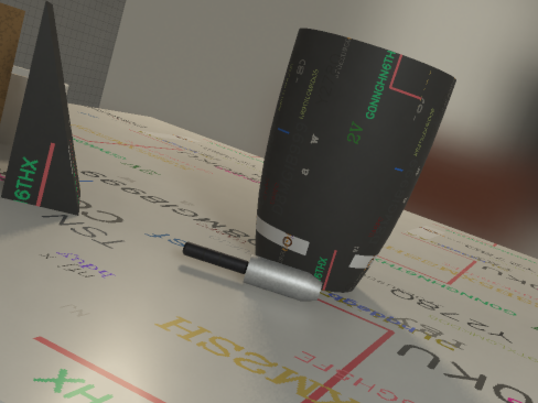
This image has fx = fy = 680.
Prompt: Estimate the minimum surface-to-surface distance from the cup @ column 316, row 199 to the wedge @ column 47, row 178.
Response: 3.4 in

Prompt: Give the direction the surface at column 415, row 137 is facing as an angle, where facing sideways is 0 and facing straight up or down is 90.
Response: 2 deg

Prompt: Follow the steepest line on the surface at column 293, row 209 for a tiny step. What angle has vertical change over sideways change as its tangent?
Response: 81 deg

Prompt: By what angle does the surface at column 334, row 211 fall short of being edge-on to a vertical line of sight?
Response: 8 deg

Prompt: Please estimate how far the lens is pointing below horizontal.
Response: 9 deg

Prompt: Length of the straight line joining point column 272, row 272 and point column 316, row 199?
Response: 1.7 in

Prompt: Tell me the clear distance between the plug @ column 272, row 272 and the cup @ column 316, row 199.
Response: 0.7 in

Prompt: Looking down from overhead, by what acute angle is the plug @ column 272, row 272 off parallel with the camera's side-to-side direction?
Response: 5 deg

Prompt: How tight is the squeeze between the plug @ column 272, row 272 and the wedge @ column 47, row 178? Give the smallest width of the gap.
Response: 2.3 in

